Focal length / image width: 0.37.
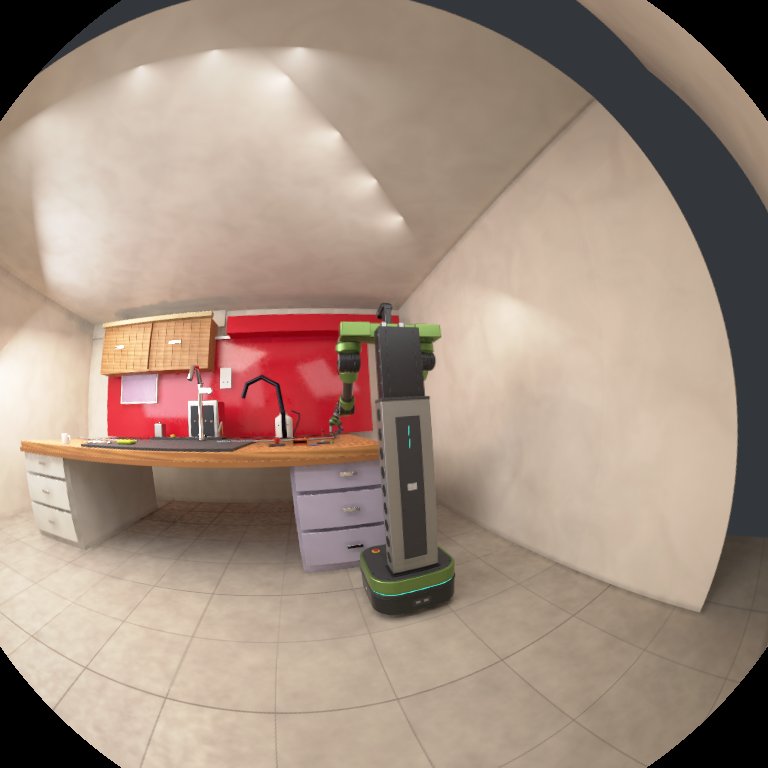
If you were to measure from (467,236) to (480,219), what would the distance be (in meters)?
0.245

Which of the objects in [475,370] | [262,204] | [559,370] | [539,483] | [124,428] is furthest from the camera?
[124,428]

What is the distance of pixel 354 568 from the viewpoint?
1.676m

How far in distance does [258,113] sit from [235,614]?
9.029 ft

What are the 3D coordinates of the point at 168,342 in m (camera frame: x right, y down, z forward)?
(-2.804, -0.540, 2.871)

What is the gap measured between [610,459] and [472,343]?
1.540 metres

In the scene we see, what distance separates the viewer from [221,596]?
115.2cm

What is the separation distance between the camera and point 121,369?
102.85 inches

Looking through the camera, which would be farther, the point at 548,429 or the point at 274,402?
the point at 274,402

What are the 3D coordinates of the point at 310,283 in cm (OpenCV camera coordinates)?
(-87.8, -120.1, 312.7)

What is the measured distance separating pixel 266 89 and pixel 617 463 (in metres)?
2.633

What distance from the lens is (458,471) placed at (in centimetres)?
264.3

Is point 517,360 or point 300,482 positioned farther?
point 517,360

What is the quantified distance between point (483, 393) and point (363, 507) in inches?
51.94

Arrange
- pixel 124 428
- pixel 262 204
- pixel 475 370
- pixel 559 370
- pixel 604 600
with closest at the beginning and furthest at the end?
pixel 604 600 < pixel 559 370 < pixel 262 204 < pixel 475 370 < pixel 124 428

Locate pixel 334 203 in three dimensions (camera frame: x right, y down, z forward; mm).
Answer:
(-382, -1394, 1834)

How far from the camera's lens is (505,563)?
58.88 inches

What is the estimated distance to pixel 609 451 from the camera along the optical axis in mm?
1094

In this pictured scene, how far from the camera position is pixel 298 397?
3.527m

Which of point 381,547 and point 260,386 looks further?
point 260,386

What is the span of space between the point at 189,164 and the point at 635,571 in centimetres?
349.4

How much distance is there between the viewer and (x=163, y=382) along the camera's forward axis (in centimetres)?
301.9

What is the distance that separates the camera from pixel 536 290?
62.11 inches
